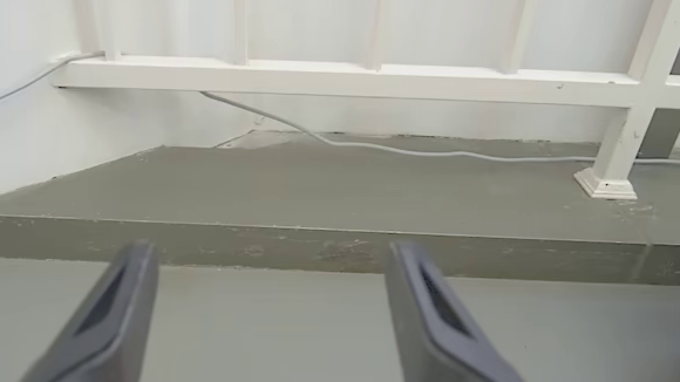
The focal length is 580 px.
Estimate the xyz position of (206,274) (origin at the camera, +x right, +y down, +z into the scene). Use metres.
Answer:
(-0.193, 0.121, 0.811)

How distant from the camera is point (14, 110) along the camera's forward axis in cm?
77.0

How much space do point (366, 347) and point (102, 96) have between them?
55.6 centimetres

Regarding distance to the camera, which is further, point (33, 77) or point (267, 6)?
point (267, 6)

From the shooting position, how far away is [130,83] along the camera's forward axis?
0.813 meters

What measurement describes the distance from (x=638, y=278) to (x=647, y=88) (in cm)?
27.2

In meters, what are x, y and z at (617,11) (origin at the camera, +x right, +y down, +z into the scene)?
(0.470, -0.308, 1.073)

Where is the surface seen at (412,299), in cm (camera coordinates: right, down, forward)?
(1.1, 1.7, 9.2)

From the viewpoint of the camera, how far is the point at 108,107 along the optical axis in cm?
88.7

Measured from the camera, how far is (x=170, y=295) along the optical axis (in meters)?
0.761

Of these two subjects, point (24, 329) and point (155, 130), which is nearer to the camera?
point (24, 329)

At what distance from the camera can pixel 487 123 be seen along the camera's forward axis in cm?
114.9

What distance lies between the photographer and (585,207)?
928mm

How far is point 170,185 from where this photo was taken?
884mm

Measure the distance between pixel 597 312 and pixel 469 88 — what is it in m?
0.353

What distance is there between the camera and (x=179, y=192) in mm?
867

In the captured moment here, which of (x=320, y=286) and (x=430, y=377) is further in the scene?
(x=320, y=286)

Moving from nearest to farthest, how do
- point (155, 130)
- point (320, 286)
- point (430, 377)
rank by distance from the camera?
point (430, 377), point (320, 286), point (155, 130)

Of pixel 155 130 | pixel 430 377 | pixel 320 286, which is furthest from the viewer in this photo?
pixel 155 130

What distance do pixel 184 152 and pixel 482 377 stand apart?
0.959 metres

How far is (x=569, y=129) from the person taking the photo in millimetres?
1154

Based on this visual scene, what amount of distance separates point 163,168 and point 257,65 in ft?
0.808

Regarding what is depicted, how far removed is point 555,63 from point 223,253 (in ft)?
2.307
